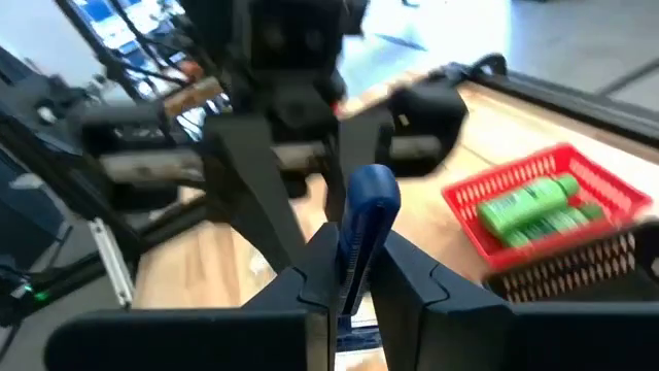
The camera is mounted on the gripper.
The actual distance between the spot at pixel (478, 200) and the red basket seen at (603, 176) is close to 0.4 ft.
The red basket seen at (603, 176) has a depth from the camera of 1.1 ft.
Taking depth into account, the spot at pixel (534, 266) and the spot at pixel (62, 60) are 14.4 ft apart.
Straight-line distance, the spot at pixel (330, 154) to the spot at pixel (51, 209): 10.6 ft.
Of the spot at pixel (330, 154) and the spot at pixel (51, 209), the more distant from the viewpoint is the spot at pixel (51, 209).
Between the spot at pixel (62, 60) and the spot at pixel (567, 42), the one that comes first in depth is the spot at pixel (567, 42).
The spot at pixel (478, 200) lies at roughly 1.3 ft from the camera.
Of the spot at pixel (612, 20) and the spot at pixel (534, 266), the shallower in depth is the spot at pixel (534, 266).
